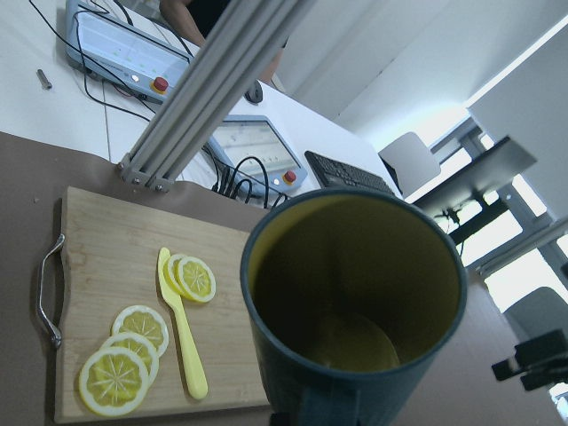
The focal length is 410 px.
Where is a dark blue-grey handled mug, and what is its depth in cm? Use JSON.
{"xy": [353, 283], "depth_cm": 18.3}
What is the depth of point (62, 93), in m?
0.71
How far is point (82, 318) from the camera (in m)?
0.37
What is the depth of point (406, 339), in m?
0.17
